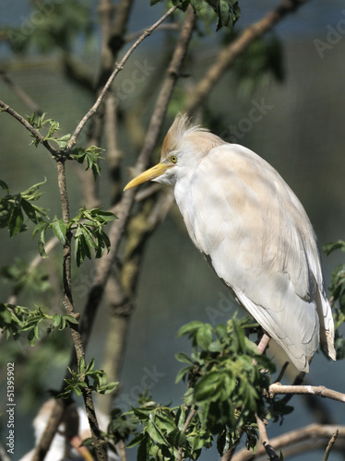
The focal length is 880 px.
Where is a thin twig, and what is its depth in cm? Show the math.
Pixel: (114, 75)
Opposite edges: (66, 148), (173, 6)
Size in pixels = sqrt((173 - 66)^2 + (148 - 6)^2) = 178 px
True size ≈ 20.3 cm
Depth = focal length * true size / size in pixels = 880 * 20.3 / 178 = 100.4 cm
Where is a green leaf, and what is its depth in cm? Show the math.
Pixel: (16, 221)
Opposite edges: (13, 236), (17, 206)
Size in pixels = sqrt((17 - 13)^2 + (236 - 206)^2) = 30 px
True size ≈ 3.6 cm
Depth = focal length * true size / size in pixels = 880 * 3.6 / 30 = 105.6 cm
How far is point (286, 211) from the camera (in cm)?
134.0
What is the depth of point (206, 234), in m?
1.391
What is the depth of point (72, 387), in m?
1.008
